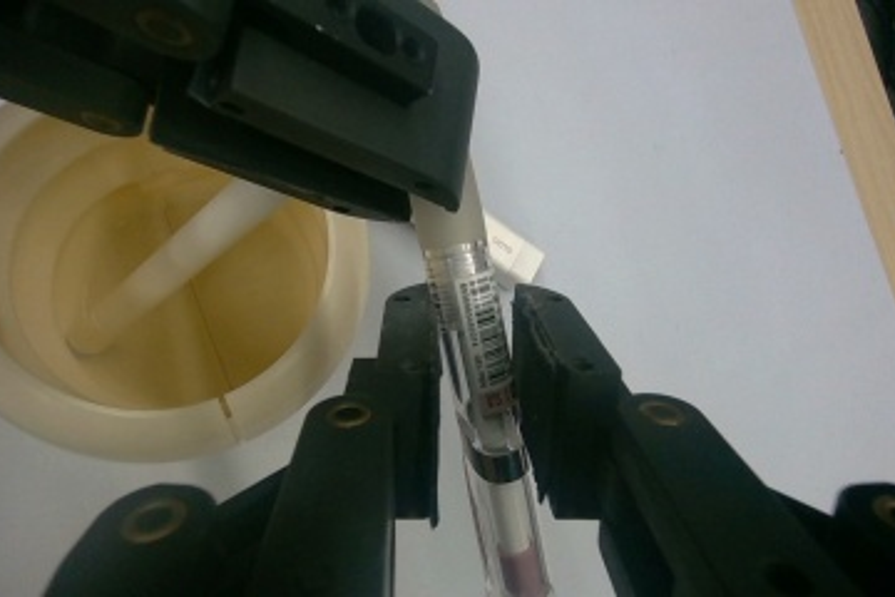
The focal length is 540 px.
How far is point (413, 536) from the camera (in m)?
0.229
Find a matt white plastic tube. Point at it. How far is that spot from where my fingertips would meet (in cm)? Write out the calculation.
Where the fingertips would meet: pixel (469, 329), depth ≈ 11.2 cm
Matt white plastic tube: pixel (242, 205), depth ≈ 13.6 cm
Forward = object depth − fingertip depth = 13.6 − 11.2 = 2.4 cm
Right of the fingertips ≈ -5.5 cm
Down from the fingertips ≈ -3.0 cm
Distance = √(forward² + right² + down²) = √(2.4² + (-5.5)² + (-3.0)²) = 6.7 cm
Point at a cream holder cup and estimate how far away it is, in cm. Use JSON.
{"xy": [60, 200], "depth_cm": 16.1}
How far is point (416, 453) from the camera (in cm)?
7.4
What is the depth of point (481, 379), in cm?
9.0
